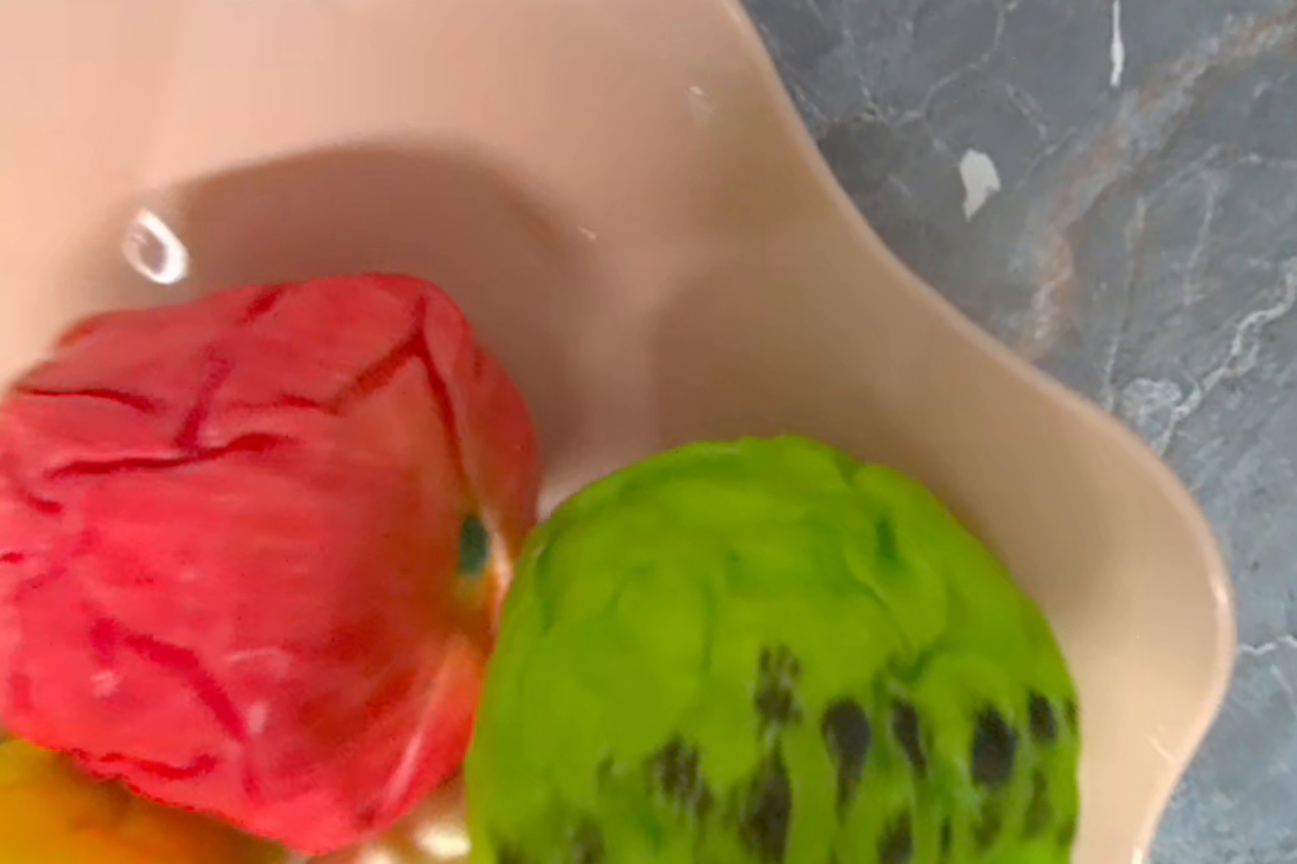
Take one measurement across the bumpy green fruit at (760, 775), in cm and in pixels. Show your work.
Actual size ≈ 6.6 cm
Opposite edges: (465, 775), (1077, 775)
Apparent size = 1077 - 465 = 612 px
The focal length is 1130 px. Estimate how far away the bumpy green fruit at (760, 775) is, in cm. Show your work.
Distance = focal length * actual size / apparent size = 1130 * 6.6 / 612 = 12.2 cm
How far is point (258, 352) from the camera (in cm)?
13.5
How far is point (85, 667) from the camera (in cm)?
12.7
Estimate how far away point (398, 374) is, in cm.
14.0
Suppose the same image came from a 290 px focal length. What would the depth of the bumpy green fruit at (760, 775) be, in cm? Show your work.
Distance = focal length * actual size / apparent size = 290 * 6.6 / 612 = 3.1 cm
